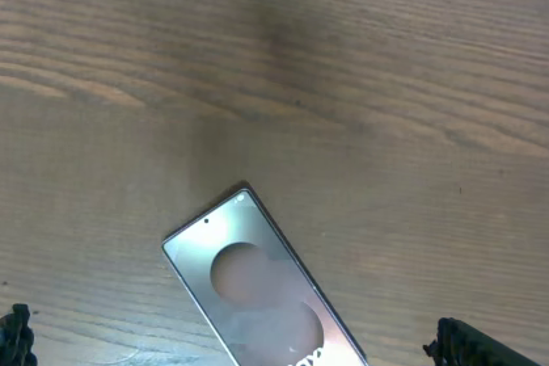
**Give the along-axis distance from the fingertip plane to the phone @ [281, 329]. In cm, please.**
~16.0 centimeters

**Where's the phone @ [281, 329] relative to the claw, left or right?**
right

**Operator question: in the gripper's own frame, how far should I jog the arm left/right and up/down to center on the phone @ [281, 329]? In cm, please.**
2.7 centimeters right, 15.1 centimeters down

